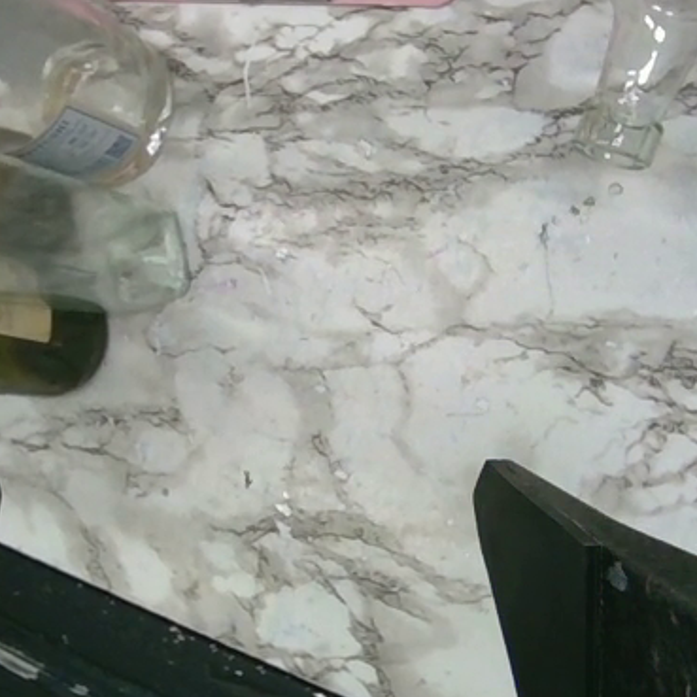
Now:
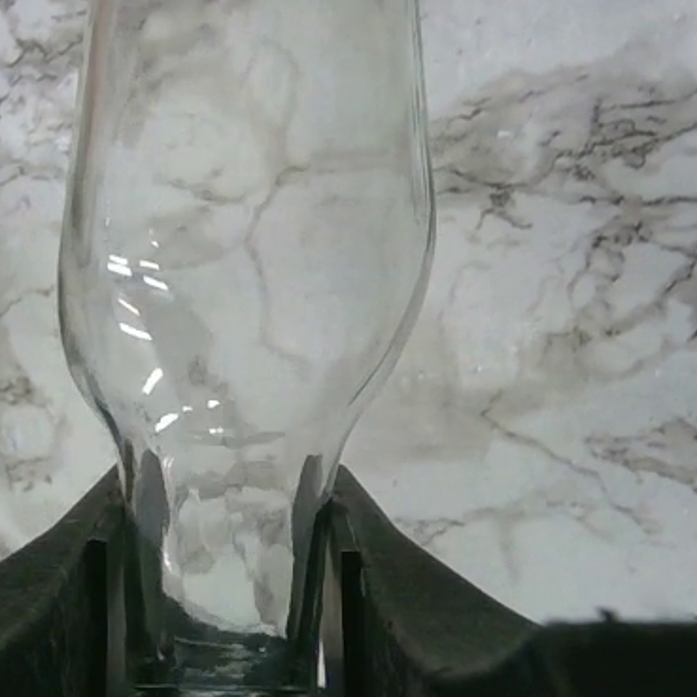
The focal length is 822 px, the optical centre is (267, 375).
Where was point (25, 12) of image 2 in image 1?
[285, 158]
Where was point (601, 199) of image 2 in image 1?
[661, 400]
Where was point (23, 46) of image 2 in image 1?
[274, 179]
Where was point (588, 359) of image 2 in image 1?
[627, 498]
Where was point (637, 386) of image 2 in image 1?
[655, 523]
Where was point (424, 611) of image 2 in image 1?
on the gripper
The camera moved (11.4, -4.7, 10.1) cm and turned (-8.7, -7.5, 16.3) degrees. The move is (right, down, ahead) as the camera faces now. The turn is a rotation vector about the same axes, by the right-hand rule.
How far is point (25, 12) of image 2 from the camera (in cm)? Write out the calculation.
In image 1: (285, 158)
Lens distortion: small
With the camera's turn undone = (285, 158) rotated by (8.7, 7.5, -16.3) degrees = (312, 6)
Parallax in x = 312 − 25 = 287 px
Pixels from centre = 312 − 267 = 45 px
Depth = (focal length × move right − pixels from centre × move ahead) / parallax = (822 × 11.4 − 45 × 10.1) / 287 = (9370.8 − 454.5) / 287 = 8916.3 / 287 = 31.1 cm
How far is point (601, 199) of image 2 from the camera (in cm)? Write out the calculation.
In image 1: (661, 400)
Lens distortion: small
With the camera's turn undone = (661, 400) rotated by (8.7, 7.5, -16.3) degrees = (782, 134)
Parallax in x = 782 − 601 = 181 px
Pixels from centre = 782 − 267 = 515 px
Depth = (focal length × move right − pixels from centre × move ahead) / parallax = (822 × 11.4 − 515 × 10.1) / 181 = (9370.8 − 5201.5) / 181 = 4169.3 / 181 = 23.0 cm
